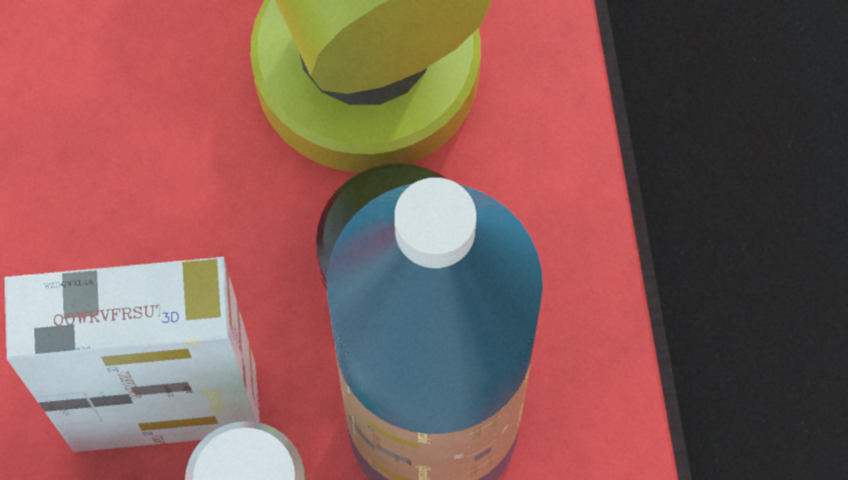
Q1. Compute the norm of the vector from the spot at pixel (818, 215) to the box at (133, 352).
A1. Around 46.2cm

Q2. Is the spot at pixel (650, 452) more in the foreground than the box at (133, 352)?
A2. No

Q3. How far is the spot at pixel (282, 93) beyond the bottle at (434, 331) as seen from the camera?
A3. Around 27.9cm

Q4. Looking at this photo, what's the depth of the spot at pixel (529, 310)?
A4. Around 80.0cm

